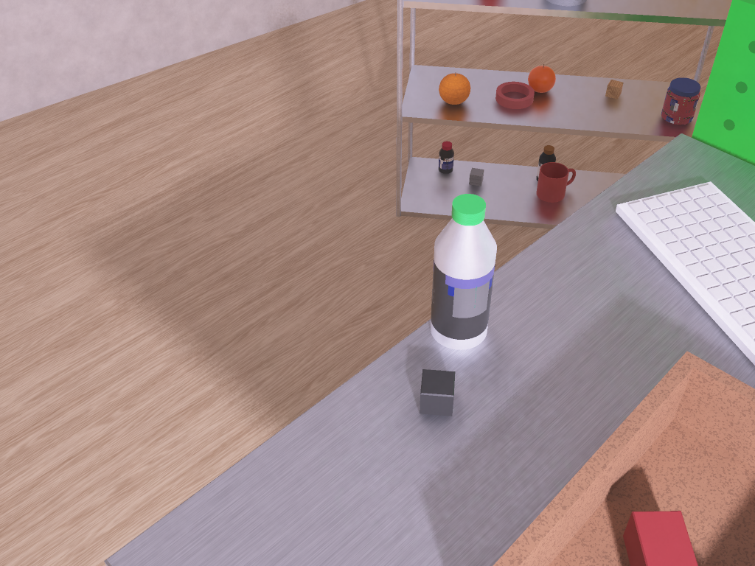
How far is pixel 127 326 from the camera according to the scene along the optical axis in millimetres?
2111

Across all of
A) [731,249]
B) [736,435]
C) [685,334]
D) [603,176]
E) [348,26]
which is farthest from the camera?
[348,26]

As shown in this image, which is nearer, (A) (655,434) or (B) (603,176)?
(A) (655,434)

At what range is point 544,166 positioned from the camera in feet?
7.991

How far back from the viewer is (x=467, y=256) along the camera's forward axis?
29.75 inches

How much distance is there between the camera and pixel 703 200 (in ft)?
3.215

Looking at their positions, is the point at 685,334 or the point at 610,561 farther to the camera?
the point at 685,334

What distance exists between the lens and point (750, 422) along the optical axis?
706 mm

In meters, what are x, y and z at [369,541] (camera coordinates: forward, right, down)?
(0.685, -0.007, 0.212)

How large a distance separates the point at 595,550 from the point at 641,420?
11.2cm

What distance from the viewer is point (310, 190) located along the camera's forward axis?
251.5 cm

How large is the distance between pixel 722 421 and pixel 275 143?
214.7 cm

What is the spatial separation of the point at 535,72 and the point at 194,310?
1.099 meters

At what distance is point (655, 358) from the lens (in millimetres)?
825

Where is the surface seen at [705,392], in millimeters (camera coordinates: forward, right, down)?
(723, 284, 95)

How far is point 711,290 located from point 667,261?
62 mm

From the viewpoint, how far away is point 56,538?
66.37 inches
